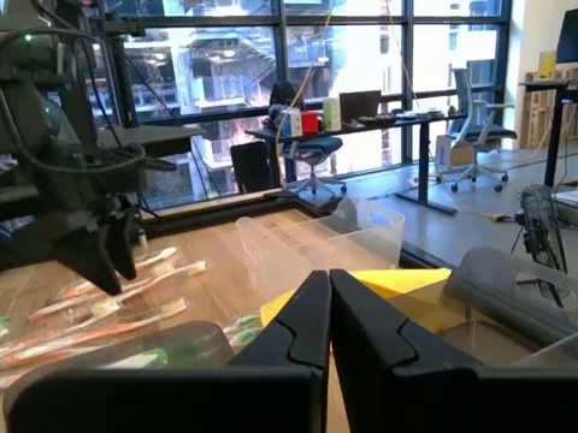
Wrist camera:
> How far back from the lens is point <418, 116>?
~301.3 cm.
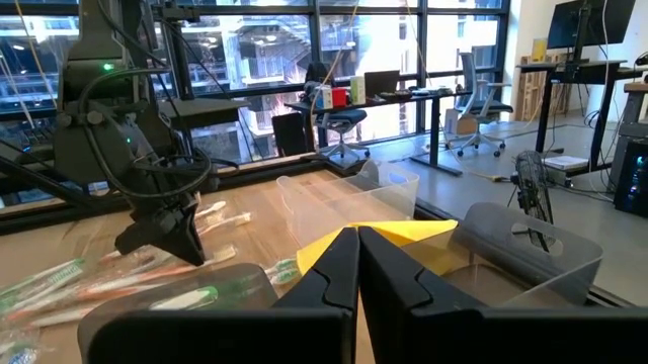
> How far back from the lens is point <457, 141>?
~411.0 cm.
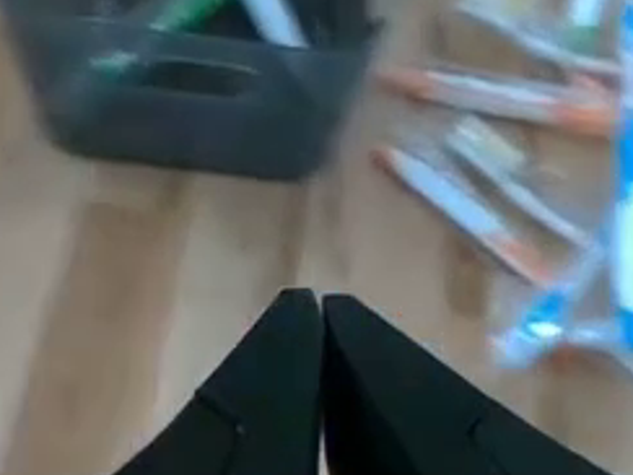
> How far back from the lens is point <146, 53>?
~28.7 cm.
